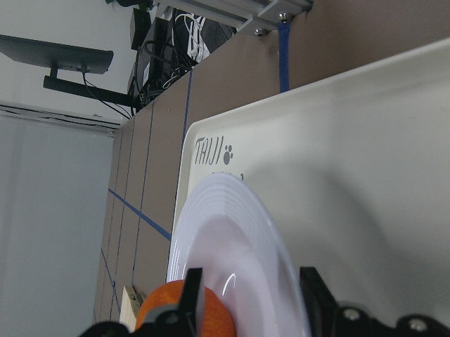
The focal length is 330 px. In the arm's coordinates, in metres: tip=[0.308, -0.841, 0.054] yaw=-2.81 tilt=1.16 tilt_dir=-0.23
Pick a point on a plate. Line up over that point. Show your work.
Plate: at (227, 235)
Going straight down, the gripper lands at: (272, 286)
Offset right in the image ~ -0.071 m
Offset up in the image ~ 0.039 m
Image right, in the arm's axes = (cos(yaw), sin(yaw)) = (cos(-2.81), sin(-2.81)) = (-0.946, -0.326)
Image up, in the arm's axes = (-sin(yaw), cos(yaw)) = (0.326, -0.946)
Move = offset right * image right + offset up * image up = -0.071 * (-0.946, -0.326) + 0.039 * (0.326, -0.946) = (0.080, -0.014) m
New position = tip + move = (0.308, -0.841) + (0.080, -0.014) = (0.388, -0.855) m
Distance to move = sqrt(0.080**2 + (-0.014)**2) = 0.081 m
Lined up before the move (within 0.02 m)? 0.081 >= 0.02, so no
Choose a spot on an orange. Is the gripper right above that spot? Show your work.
Orange: at (218, 321)
Going straight down, the gripper lands at: (272, 286)
Offset right in the image ~ -0.081 m
Offset up in the image ~ -0.018 m
Image right, in the arm's axes = (cos(yaw), sin(yaw)) = (cos(-2.81), sin(-2.81)) = (-0.946, -0.326)
Image up, in the arm's axes = (-sin(yaw), cos(yaw)) = (0.326, -0.946)
Move = offset right * image right + offset up * image up = -0.081 * (-0.946, -0.326) + (-0.018) * (0.326, -0.946) = (0.071, 0.043) m
New position = tip + move = (0.308, -0.841) + (0.071, 0.043) = (0.379, -0.798) m
Distance to move = sqrt(0.071**2 + 0.043**2) = 0.083 m
Lined up (within 0.02 m)? 0.083 >= 0.02, so no
